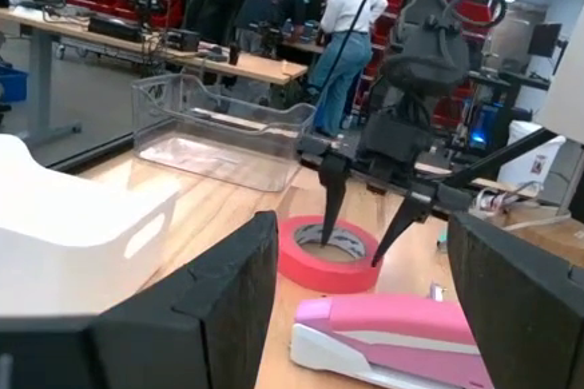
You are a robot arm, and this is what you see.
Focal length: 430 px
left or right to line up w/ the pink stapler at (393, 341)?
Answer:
Hmm, right.
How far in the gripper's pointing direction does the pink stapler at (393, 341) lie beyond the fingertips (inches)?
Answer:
5.9 in ahead.
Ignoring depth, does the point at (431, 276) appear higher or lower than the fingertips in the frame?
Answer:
The point at (431, 276) is lower in the frame.
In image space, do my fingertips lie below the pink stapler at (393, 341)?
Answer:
No.
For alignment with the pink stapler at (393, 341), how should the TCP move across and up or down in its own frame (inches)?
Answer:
The gripper should go 1.5 in right and 6.8 in down.
